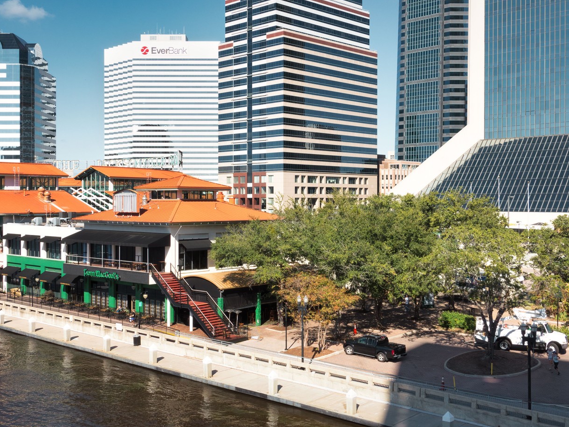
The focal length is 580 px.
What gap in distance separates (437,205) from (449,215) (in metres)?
3.77

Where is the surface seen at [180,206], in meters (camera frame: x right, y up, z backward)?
(-9.70, 0.66, -53.86)

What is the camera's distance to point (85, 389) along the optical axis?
36077mm

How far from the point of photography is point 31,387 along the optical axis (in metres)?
36.5

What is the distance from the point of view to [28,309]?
56254 millimetres

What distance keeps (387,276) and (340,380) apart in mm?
10835

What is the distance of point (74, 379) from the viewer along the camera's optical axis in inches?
1509

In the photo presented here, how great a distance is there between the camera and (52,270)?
202ft

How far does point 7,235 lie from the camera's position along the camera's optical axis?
6820 centimetres

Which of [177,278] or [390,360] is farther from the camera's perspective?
[177,278]

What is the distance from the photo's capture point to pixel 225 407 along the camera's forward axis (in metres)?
32.6

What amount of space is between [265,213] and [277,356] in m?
23.9

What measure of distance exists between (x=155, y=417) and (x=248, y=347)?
36.9 ft

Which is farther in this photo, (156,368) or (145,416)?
(156,368)

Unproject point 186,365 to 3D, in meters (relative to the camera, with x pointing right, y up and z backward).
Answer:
(-6.59, -10.23, -39.17)

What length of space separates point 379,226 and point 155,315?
21.7 m

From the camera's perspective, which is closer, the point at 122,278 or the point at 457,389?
the point at 457,389

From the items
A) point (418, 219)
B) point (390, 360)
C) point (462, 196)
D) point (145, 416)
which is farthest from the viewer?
point (462, 196)

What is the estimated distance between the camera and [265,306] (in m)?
51.3

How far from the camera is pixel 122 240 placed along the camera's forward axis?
51277 mm

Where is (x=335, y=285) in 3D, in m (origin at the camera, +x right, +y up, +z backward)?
(3.67, -5.17, -41.72)

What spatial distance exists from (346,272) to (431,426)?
15678mm

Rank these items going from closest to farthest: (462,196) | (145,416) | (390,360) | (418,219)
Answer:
1. (145,416)
2. (390,360)
3. (418,219)
4. (462,196)
